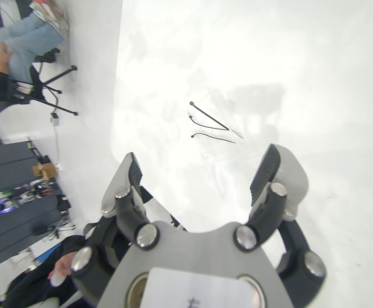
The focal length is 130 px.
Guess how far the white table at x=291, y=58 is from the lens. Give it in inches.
5.9 inches

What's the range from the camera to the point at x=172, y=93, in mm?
246 millimeters

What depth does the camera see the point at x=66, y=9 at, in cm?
137.1 centimeters

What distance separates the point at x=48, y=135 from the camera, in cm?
271.8 centimeters

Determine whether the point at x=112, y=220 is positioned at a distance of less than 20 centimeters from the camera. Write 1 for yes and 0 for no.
1

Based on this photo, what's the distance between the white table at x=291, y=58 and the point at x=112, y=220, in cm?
22.5 centimeters

